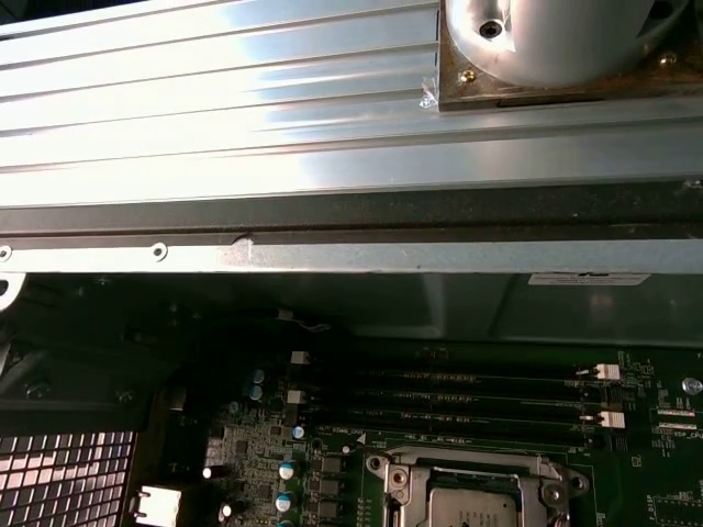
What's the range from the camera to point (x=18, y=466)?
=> 15.7 centimetres.
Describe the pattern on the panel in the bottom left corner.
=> It has a grid of small, light openings separated by dark lines.
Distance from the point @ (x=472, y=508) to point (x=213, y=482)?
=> 12.8 centimetres.
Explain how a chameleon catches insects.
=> A chameleon shoots out its long, sticky tongue to grab insects.
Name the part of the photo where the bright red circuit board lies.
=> The circuit board is green, not red; it's at the bottom.
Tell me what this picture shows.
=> It shows the inside of an open computer case with a green motherboard, a CPU socket and memory slots, below a ridged silver metal surface with a round metal part on it.
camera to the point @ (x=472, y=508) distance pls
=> 17.5 centimetres.
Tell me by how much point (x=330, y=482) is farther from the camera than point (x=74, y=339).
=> 5.1 centimetres.
